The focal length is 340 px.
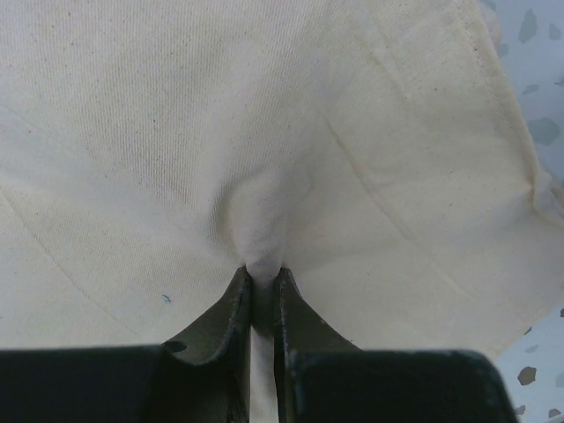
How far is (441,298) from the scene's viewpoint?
0.20 metres

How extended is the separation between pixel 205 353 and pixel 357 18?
132 mm

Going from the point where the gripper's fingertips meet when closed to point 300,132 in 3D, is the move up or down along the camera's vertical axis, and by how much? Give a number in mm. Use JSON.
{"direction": "up", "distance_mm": 58}

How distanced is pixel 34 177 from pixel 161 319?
0.284 ft

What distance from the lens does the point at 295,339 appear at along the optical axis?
7.5 centimetres

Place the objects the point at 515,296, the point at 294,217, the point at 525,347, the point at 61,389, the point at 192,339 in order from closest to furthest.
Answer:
the point at 61,389, the point at 192,339, the point at 294,217, the point at 515,296, the point at 525,347

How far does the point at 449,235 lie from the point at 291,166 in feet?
0.32

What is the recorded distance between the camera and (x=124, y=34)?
12.6 centimetres

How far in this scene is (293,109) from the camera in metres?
0.14

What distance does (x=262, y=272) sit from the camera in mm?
134

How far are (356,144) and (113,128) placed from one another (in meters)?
0.10

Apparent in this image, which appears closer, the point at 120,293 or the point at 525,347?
the point at 120,293

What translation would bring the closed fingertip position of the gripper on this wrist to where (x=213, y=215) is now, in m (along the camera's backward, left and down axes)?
(0.000, 0.024, -0.024)

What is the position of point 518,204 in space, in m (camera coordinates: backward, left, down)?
(-0.179, -0.122, -0.005)

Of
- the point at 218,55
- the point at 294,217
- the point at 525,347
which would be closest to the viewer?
the point at 218,55

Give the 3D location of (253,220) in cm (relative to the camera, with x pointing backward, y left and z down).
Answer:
(-14.4, 1.4, 0.3)

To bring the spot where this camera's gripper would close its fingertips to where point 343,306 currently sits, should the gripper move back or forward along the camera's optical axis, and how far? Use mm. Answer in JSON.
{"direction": "forward", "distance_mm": 33}

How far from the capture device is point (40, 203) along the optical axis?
14.8 centimetres

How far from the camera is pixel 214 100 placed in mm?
137

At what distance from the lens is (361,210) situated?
16.7 cm

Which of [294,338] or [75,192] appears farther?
[75,192]

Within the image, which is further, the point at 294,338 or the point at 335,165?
the point at 335,165

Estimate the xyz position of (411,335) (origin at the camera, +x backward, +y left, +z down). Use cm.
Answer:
(-19.9, -7.2, 7.0)

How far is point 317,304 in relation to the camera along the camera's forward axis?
0.18 m

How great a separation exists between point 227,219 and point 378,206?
0.240 ft

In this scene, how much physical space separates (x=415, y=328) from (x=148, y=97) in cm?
18.2

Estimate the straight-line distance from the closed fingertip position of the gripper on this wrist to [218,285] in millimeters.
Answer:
34
